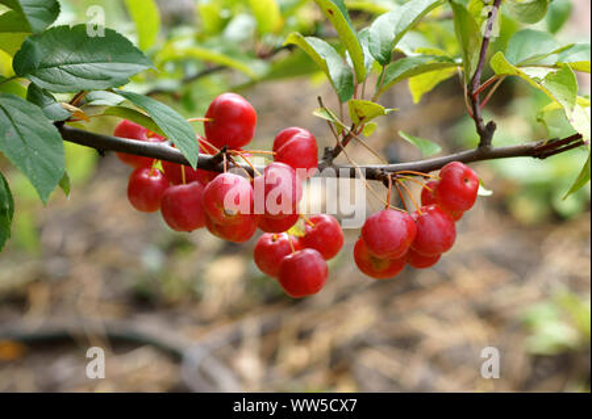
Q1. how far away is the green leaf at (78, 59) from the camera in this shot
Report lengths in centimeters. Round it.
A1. 29 cm

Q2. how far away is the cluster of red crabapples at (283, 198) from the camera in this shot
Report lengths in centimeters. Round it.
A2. 29 cm

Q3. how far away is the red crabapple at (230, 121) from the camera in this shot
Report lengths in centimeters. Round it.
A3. 33 cm

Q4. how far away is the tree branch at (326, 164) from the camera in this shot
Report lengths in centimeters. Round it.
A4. 32 cm

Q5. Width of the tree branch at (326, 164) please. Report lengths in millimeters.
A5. 6 mm

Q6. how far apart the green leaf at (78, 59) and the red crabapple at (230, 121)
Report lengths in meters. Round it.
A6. 0.06 m

